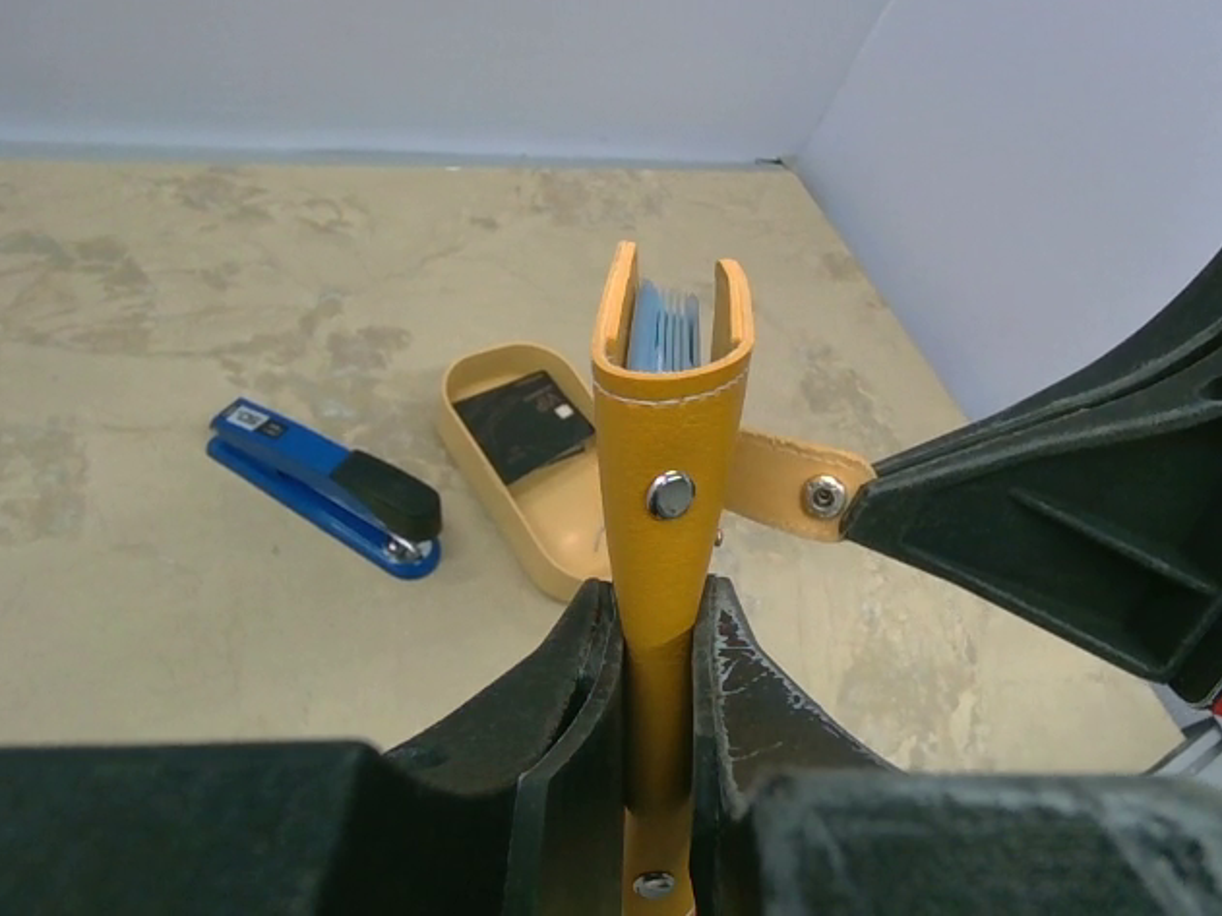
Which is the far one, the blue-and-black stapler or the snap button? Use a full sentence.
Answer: Between the blue-and-black stapler and the snap button, the greater distance from the camera belongs to the blue-and-black stapler.
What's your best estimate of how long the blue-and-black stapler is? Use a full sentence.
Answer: Along its longest axis, the blue-and-black stapler measures 14.8 centimetres.
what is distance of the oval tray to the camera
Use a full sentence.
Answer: In camera coordinates, the oval tray has a depth of 51.1 centimetres.
